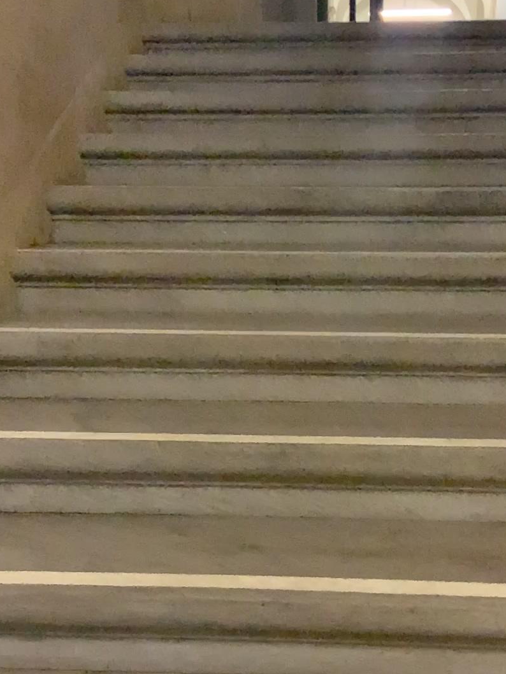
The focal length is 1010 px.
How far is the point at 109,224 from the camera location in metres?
2.75

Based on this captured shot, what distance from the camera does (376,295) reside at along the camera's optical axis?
95.8 inches

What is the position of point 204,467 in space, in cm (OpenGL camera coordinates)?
(-9, -25, -194)

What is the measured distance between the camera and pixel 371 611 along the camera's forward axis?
5.26 ft

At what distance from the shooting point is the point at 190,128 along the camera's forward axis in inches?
124

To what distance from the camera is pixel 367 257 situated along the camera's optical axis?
2.57 metres

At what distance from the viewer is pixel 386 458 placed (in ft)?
6.27

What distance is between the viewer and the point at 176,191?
2.86m

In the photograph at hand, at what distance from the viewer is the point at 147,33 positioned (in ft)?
12.4

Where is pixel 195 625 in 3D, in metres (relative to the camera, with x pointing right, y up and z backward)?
(-0.09, -0.47, -1.65)

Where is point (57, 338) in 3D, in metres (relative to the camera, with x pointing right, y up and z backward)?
(-0.45, 0.00, -2.34)

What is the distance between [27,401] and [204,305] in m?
0.49

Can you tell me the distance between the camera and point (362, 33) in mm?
3855

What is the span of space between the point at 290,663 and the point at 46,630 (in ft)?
1.35
